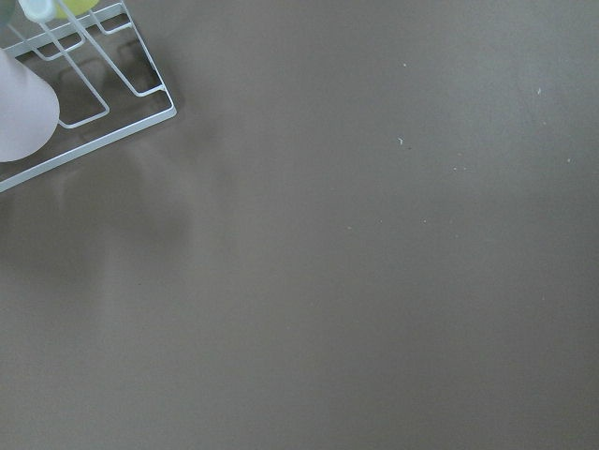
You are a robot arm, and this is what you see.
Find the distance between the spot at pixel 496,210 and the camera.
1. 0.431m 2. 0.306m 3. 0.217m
1. 0.431m
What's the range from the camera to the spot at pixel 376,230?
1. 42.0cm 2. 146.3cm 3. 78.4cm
1. 42.0cm
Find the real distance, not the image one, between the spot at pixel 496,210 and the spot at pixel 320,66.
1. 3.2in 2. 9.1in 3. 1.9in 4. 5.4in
2. 9.1in
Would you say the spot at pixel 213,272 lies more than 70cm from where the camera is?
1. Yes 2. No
2. No
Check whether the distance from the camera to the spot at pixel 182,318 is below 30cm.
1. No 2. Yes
1. No
